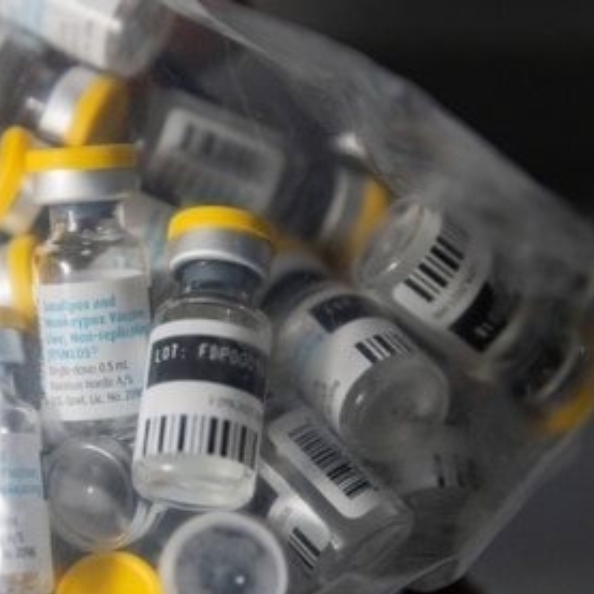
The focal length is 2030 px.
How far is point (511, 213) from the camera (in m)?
0.277
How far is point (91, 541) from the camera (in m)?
0.267
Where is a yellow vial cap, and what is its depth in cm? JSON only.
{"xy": [221, 221], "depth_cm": 26.4}
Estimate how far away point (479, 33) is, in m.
0.338
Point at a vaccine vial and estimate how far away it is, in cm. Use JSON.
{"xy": [206, 365], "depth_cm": 25.6}
